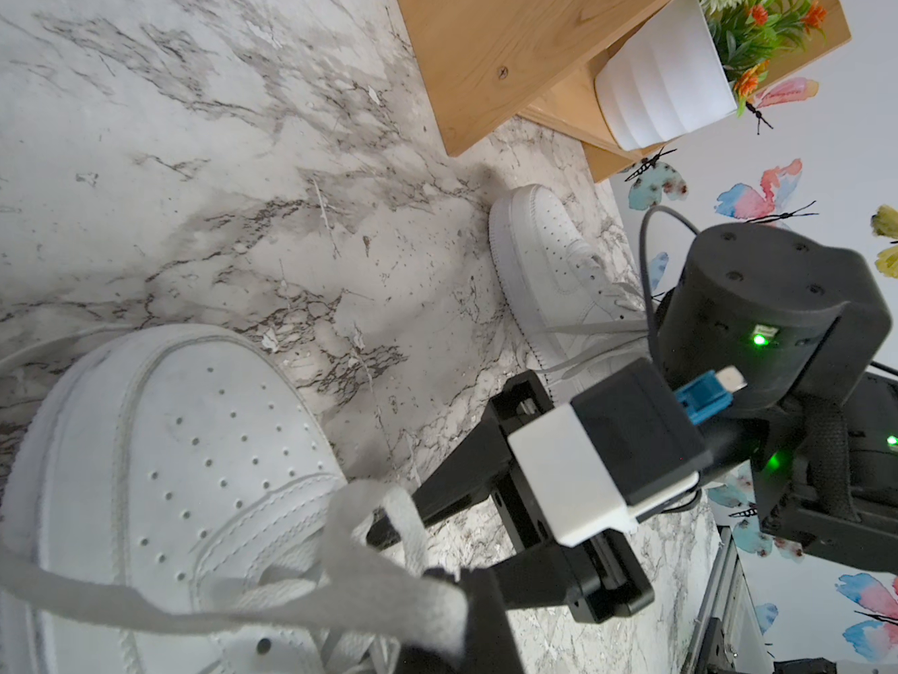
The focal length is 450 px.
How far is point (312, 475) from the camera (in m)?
0.154
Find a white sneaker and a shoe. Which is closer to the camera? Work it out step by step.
White sneaker: pixel (578, 315), depth ~ 37.5 cm
Shoe: pixel (187, 604), depth ~ 12.1 cm
Comparison: 12.1 < 37.5
Answer: shoe
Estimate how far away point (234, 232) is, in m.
0.226
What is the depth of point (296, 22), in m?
0.295
